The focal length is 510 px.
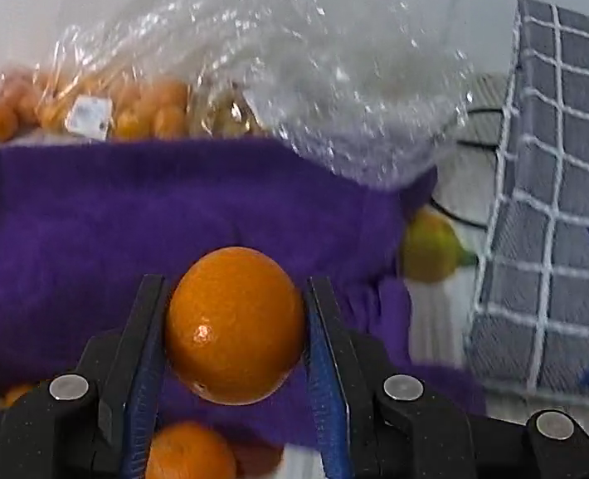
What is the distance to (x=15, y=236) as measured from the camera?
35.7 centimetres

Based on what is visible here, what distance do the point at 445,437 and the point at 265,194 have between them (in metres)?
0.31

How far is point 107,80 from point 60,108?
2.33 inches

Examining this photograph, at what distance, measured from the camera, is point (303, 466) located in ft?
0.76

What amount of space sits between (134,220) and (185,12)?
20.8cm

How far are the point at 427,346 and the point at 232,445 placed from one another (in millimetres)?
117

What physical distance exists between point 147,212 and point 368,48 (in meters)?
0.20

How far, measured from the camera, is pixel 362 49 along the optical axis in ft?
1.15

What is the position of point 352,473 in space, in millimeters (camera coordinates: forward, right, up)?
(74, 10, -37)

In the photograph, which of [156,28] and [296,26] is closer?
[296,26]

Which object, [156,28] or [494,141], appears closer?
[494,141]

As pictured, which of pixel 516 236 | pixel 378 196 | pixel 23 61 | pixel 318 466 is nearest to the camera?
pixel 318 466

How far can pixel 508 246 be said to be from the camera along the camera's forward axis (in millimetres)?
291

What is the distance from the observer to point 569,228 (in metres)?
0.29

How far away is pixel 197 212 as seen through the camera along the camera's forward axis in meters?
0.36

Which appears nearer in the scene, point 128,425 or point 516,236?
point 128,425

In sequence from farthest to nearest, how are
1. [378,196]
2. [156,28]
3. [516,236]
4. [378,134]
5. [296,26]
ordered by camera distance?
1. [156,28]
2. [296,26]
3. [378,134]
4. [378,196]
5. [516,236]

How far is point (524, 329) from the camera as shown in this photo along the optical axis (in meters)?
0.25

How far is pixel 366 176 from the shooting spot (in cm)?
32.6

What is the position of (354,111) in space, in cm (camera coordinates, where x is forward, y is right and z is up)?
(36.3, 4.5, 9.2)

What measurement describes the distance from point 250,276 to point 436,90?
0.27 meters

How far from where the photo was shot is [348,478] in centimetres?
7.5

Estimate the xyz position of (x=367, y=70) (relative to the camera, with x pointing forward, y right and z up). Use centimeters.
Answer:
(35.6, 5.5, 12.1)
